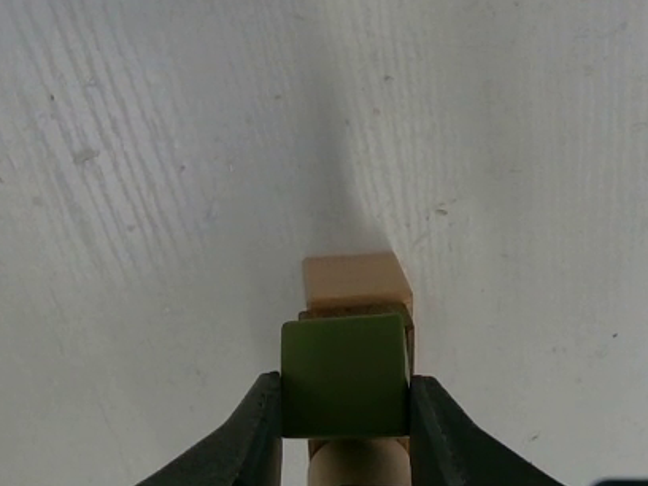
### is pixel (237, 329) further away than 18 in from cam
no

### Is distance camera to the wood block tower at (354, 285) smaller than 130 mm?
no

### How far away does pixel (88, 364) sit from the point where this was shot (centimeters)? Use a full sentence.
Pixel (88, 364) has a depth from the camera of 20.3 cm.

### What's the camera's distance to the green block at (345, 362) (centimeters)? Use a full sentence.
Looking through the camera, the green block at (345, 362) is about 14.0 cm away.

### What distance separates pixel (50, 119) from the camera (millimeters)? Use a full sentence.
The camera is separated from pixel (50, 119) by 176 mm.

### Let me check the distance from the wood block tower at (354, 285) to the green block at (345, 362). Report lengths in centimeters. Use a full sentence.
The segment joining the wood block tower at (354, 285) and the green block at (345, 362) has a length of 4.2 cm.

